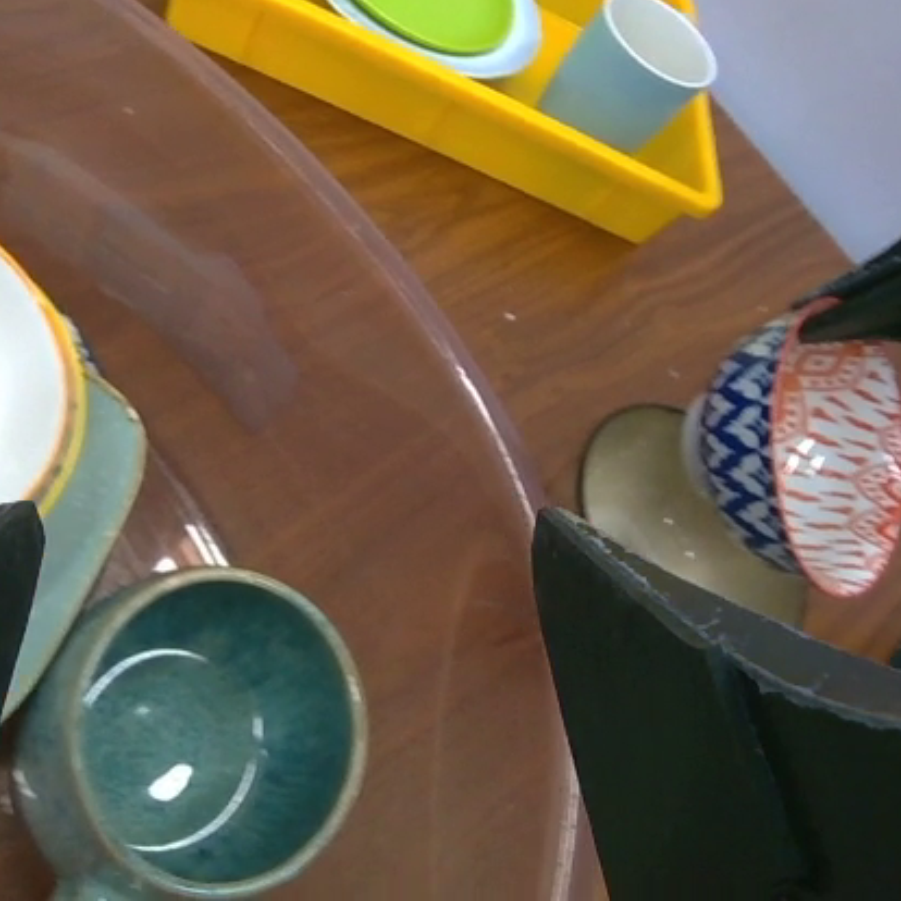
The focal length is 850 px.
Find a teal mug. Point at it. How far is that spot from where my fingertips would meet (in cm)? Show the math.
Where the fingertips would meet: pixel (282, 526), depth ~ 14.8 cm
Teal mug: pixel (192, 747), depth ~ 30.9 cm
Forward = object depth - fingertip depth = 30.9 - 14.8 = 16.1 cm
Right of the fingertips ~ -4.2 cm
Down from the fingertips ~ 10.8 cm
Straight-line distance = sqrt(forward**2 + right**2 + down**2) = sqrt(16.1**2 + (-4.2)**2 + 10.8**2) = 19.8 cm
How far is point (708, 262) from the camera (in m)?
0.612
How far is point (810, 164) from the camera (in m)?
0.753
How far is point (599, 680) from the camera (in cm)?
11.4
